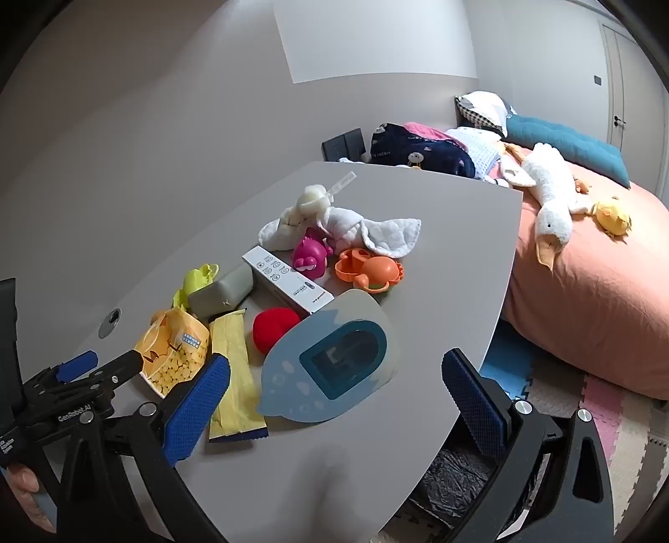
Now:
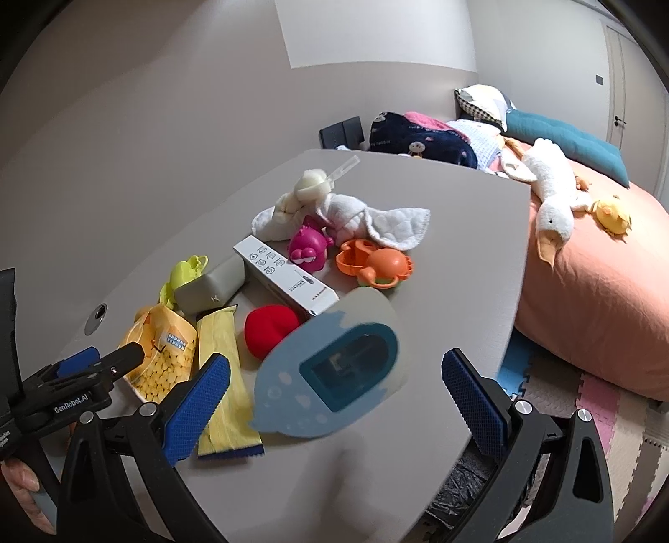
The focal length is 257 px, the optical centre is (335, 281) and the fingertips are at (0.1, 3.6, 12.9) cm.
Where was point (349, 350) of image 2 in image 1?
[343, 344]
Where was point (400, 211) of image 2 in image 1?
[394, 222]
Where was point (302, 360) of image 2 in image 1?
[302, 351]
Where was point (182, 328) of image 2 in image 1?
[197, 328]
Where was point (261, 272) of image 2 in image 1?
[268, 279]
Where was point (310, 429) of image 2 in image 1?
[310, 414]
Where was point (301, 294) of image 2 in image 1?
[303, 298]
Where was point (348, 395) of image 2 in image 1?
[343, 385]
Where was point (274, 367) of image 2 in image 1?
[278, 357]
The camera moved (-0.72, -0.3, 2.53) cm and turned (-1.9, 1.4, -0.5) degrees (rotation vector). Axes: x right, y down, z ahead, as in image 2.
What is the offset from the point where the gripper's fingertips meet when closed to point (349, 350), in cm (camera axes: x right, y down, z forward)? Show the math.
Match in image 1: (343, 344)
Lens distortion: small
Corrected for the turn = (343, 344) rotated by (1.9, -1.4, 0.5) degrees = (336, 335)
Parallax in y = 335 - 350 = -15 px
Pixels from centre = 335 - 281 = 54 px
Depth = (focal length * move down - pixels from centre * move ahead) / parallax = (257 * (-0.3) - 54 * 2.53) / (-15) = (-77.1 - 136.62) / (-15) = -213.72 / (-15) = 14.2 cm
Right of the camera = (x - centre x) * depth / focal length = (349 - 335) * 14.2 / 257 = 0.8 cm
Down from the camera = (y - centre y) * depth / focal length = (350 - 281) * 14.2 / 257 = 3.8 cm
Offset = (right, down, depth) - fingertips = (0.8, 3.8, 14.2) - (0.1, 3.6, 12.9) = (0.7, 0.2, 1.3) cm
Between the fingers? maybe
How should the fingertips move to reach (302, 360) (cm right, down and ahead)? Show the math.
Match in image 1: (302, 351)
Lens distortion: small
Corrected for the turn = (302, 351) rotated by (1.9, -1.4, 0.5) degrees = (295, 342)
Parallax in y = 342 - 360 = -18 px
Pixels from centre = 342 - 281 = 61 px
Depth = (focal length * move down - pixels from centre * move ahead) / parallax = (257 * (-0.3) - 61 * 2.53) / (-18) = (-77.1 - 154.33) / (-18) = -231.43 / (-18) = 12.9 cm
Right of the camera: about -1.7 cm
Down from the camera: about 4.1 cm
Offset = (right, down, depth) - fingertips = (-1.7, 4.1, 12.9) - (0.1, 3.6, 12.9) = (-1.8, 0.5, 0.0) cm
Between the fingers? yes
